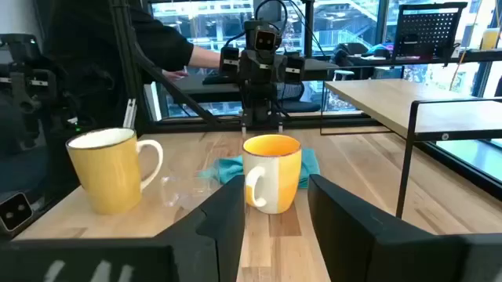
If x runs from the photo's left edge rightward, is the orange mug seen at column 274, row 172's x minus the cream-white mug seen at column 110, row 168's x negative? Answer in JSON.
=> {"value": "no"}
If the image were flipped left-to-right, on which side of the cream-white mug seen at column 110, row 168 would the orange mug seen at column 274, row 172 be, left or right? Answer in JSON.
=> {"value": "left"}
